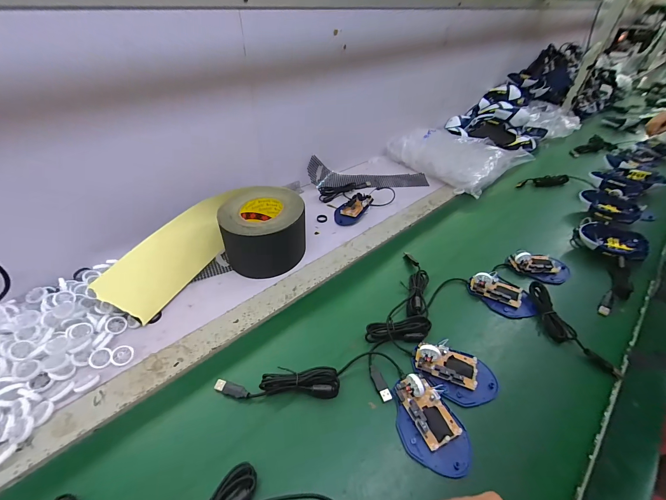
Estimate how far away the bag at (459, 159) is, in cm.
88.0
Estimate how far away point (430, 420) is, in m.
0.318
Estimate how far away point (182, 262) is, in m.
0.457
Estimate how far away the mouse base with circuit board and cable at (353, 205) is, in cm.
70.0
